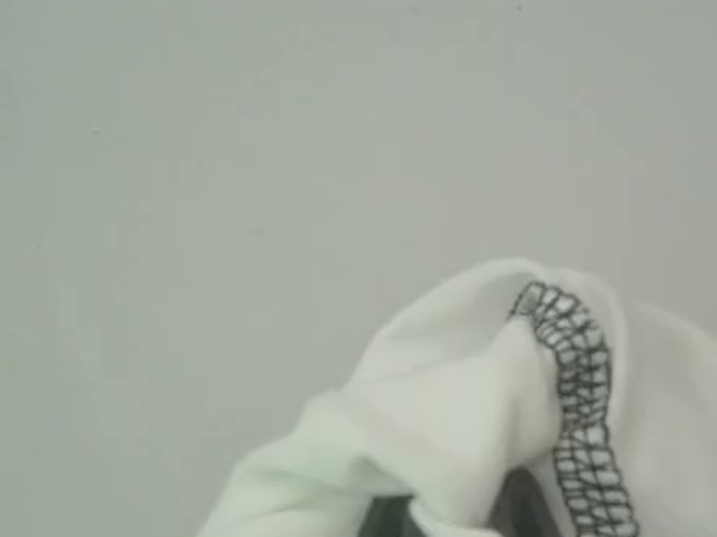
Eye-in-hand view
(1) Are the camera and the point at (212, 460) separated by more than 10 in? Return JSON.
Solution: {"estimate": true}
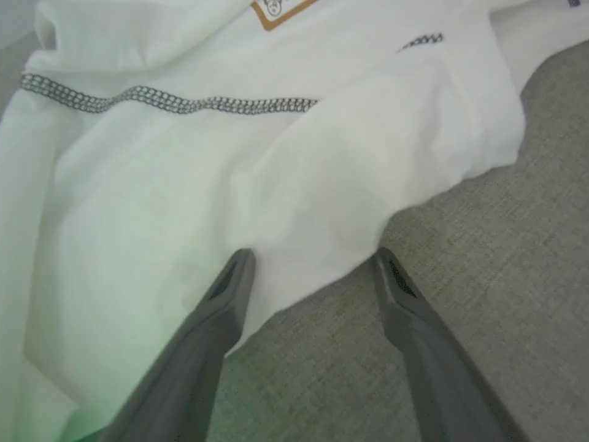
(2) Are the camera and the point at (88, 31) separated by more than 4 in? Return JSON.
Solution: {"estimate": true}
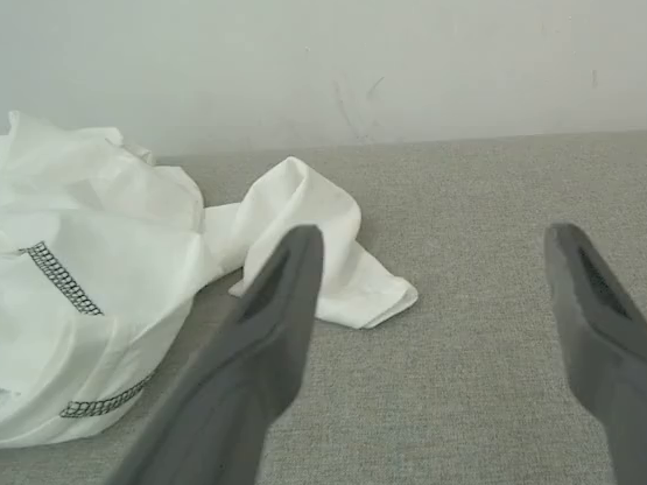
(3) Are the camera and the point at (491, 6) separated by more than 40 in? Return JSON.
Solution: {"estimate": false}
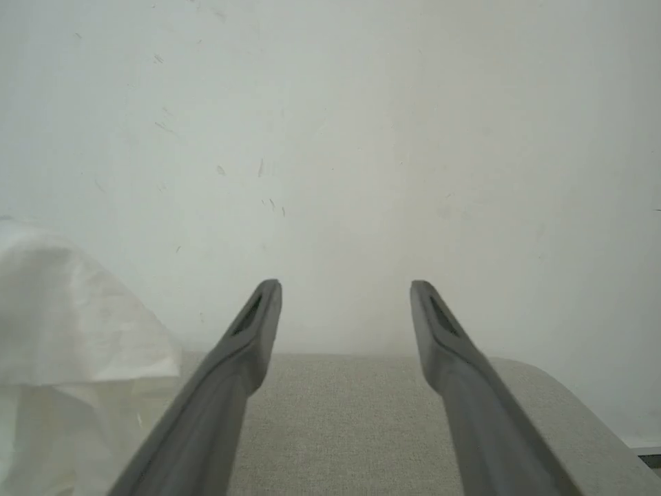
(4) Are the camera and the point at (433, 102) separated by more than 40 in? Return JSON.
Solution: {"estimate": false}
